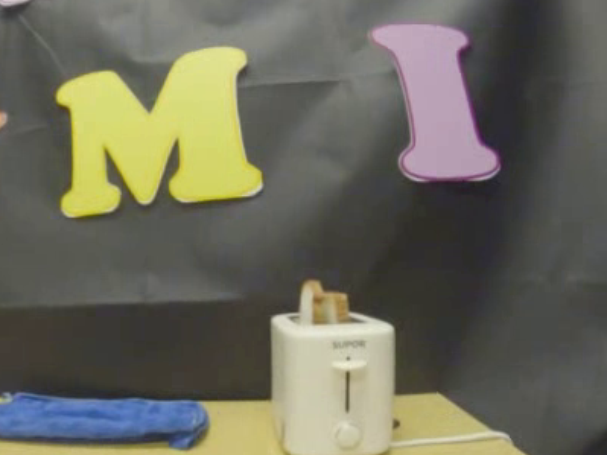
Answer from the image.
[request] Hey, which is nearer the camera, the spot at (72, 117) or the toaster @ (332, 384)? Answer in a sentence.
[reply] For the spot at (72, 117) versus the toaster @ (332, 384), closer to the camera is the toaster @ (332, 384).
[request] Could you check if the spot at (282, 451) is closer to the camera than 20 centimetres? True or false?
[reply] False
[request] Guess how far the spot at (530, 102) is from the lens. (Unit: centimeters) Answer in a sentence.
[reply] In this image, the depth of the spot at (530, 102) is roughly 70.8 centimetres.
[request] Depth-wise, the spot at (528, 350) or the spot at (61, 67): which comes first? Answer in a sentence.
[reply] When the spot at (528, 350) and the spot at (61, 67) are compared by distance to the camera, the closer is the spot at (528, 350).
[request] Which one is more distant from the lens: the spot at (81, 3) or the spot at (464, 280)? Answer in a sentence.
[reply] Of the spot at (81, 3) and the spot at (464, 280), the one farther from the camera is the spot at (81, 3).
